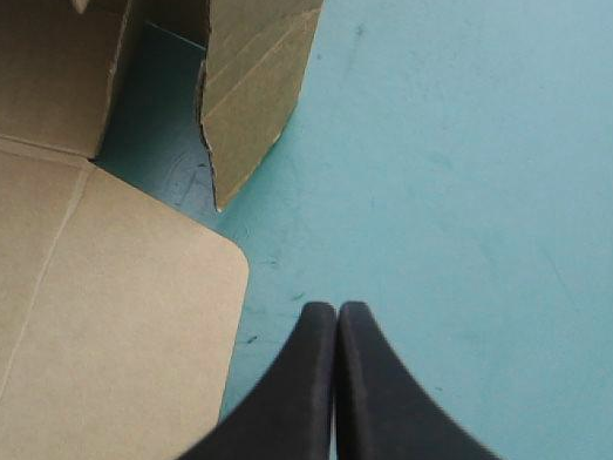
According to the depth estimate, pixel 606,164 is 381 mm from the camera.
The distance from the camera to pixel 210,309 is 305 mm.
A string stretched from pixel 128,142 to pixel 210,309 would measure 105 mm.
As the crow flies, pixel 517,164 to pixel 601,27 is 149 mm.
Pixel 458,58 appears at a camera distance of 388 mm.
